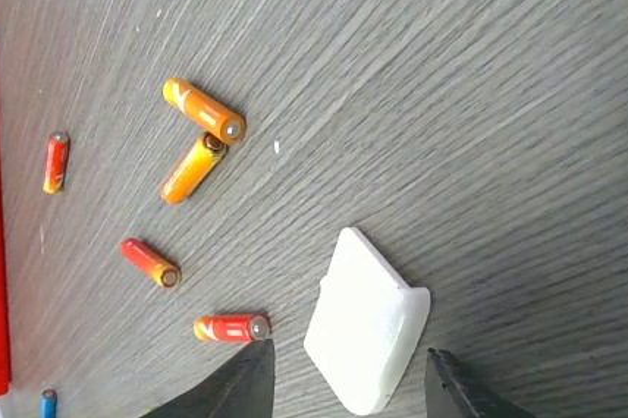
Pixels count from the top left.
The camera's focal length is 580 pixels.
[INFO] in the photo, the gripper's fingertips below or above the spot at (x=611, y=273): below
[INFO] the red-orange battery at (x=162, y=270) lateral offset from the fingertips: left: 0.083 metres
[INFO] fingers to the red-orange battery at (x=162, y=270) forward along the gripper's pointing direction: 0.084 metres
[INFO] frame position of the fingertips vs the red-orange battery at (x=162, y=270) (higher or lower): lower
